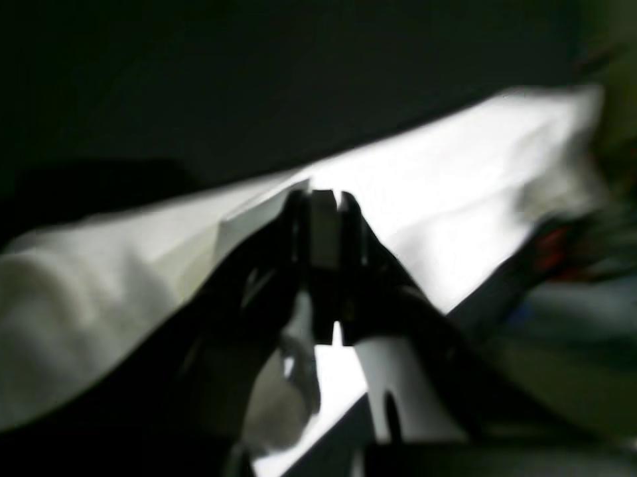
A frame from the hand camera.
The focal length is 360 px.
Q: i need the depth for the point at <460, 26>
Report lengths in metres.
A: The depth of the point at <460, 26> is 0.320 m.
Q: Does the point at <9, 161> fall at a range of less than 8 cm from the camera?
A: no
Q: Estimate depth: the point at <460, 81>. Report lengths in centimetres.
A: The depth of the point at <460, 81> is 32.0 cm.
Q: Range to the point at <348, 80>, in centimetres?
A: Seen from the camera, the point at <348, 80> lies at a depth of 22.9 cm.
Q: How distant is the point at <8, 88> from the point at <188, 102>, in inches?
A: Straight-line distance, the point at <188, 102> to the point at <8, 88>: 2.4 in.
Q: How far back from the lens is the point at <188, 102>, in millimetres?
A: The camera sees the point at <188, 102> at a depth of 157 mm.
